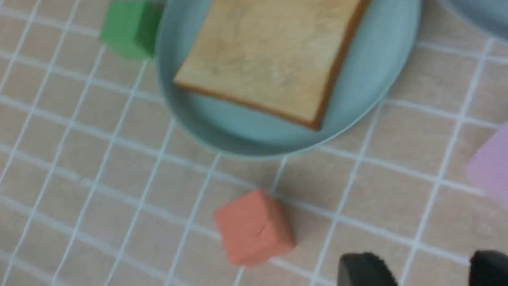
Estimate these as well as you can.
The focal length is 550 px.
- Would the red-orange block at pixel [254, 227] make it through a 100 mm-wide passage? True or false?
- true
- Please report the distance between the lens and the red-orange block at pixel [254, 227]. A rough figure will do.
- 0.34 m
